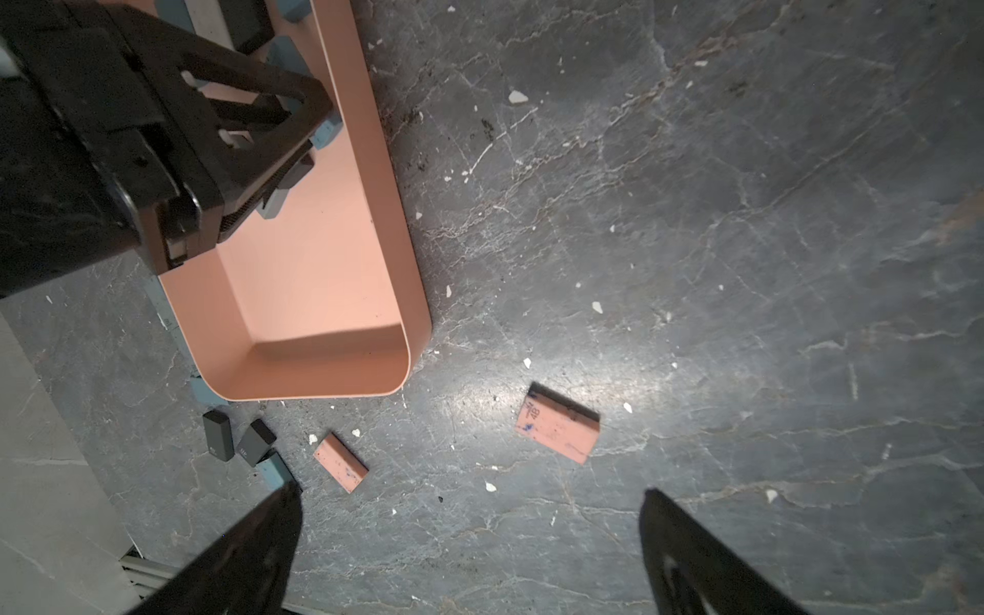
Query: Robot gripper question: is the dark eraser at <217, 421> within 0.17 m of the fingertips in a straight line? Answer yes or no.
Result: no
Query: Horizontally in the photo, is the path from the black eraser at <258, 438> to the pink rectangular rubber eraser at <551, 424> to the right or to the left?
Result: right
Query: Would getting the black eraser at <258, 438> to the pink rectangular rubber eraser at <551, 424> involve moving it closer to the camera or farther from the camera?
Result: closer
